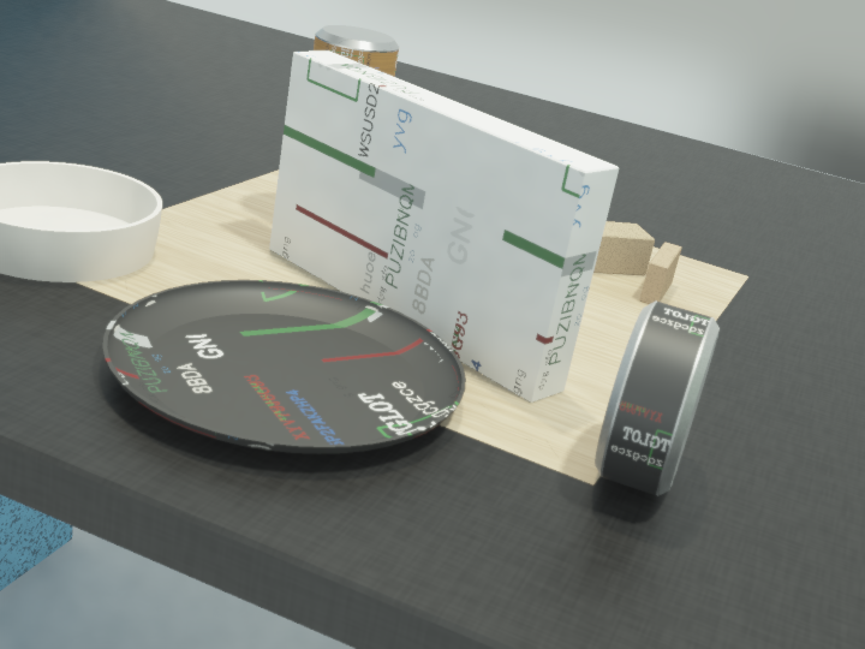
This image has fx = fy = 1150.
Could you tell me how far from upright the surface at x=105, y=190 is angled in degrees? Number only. 5
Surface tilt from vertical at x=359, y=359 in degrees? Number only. 90
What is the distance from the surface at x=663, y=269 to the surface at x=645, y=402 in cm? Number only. 27
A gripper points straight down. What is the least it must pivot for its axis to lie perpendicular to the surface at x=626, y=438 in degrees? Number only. 86
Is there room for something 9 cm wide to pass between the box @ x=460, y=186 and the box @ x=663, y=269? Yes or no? Yes
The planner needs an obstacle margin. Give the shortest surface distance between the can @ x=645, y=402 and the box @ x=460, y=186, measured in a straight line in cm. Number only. 4
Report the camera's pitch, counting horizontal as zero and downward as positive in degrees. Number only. 24
